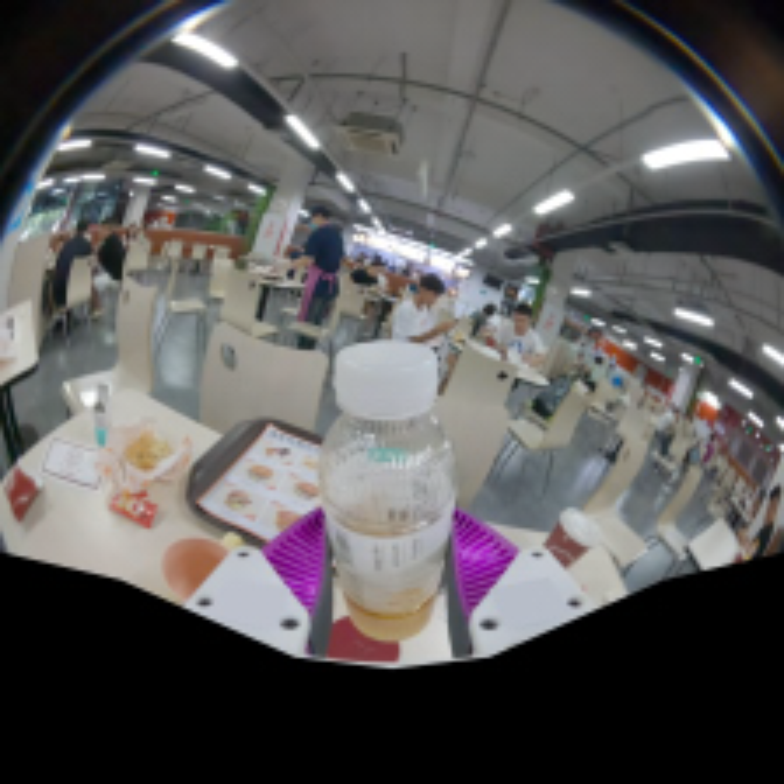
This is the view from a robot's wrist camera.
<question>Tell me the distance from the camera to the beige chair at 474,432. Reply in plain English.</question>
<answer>I'd say 80.5 cm.</answer>
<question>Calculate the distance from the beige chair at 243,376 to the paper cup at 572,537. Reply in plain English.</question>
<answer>I get 80.7 cm.</answer>
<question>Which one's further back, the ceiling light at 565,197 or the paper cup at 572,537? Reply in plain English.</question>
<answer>The ceiling light is further away.</answer>
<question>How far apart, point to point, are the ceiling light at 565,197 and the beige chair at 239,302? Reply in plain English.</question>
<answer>It comes to 369.2 cm.</answer>
